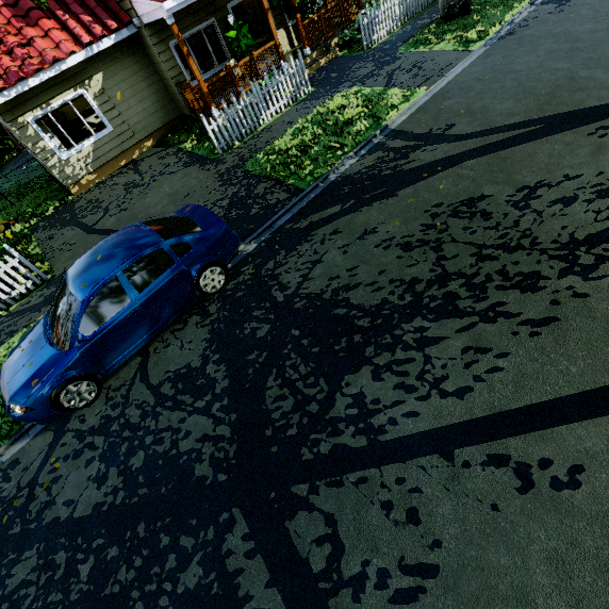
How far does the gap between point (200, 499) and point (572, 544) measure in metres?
3.59

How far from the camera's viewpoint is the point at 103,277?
16.8ft

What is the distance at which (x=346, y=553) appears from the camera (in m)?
3.26

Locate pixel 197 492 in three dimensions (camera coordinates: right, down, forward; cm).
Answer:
(-127, 221, 407)

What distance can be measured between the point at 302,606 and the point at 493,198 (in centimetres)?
594

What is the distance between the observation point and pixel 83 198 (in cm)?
1141

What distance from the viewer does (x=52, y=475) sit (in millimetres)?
4910

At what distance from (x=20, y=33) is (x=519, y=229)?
14.1 m

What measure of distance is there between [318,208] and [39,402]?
578cm

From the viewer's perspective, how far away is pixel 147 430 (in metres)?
4.87

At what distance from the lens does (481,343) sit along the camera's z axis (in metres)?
4.10

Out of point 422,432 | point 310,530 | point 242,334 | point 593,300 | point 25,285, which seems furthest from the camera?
point 25,285

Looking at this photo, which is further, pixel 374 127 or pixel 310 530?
pixel 374 127

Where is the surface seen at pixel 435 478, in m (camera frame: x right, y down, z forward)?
(1.29, 1.70, 3.40)

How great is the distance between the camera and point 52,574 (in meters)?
4.01

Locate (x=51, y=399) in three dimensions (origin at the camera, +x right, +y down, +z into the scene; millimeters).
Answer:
(-3995, 1494, 5389)

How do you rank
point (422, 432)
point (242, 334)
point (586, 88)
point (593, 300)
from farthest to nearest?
1. point (586, 88)
2. point (242, 334)
3. point (593, 300)
4. point (422, 432)

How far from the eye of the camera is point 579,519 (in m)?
2.90

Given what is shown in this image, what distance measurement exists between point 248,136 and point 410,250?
756 cm

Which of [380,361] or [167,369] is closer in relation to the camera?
[380,361]

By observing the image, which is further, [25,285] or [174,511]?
[25,285]

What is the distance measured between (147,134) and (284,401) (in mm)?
12525

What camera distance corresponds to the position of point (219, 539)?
3.68 m
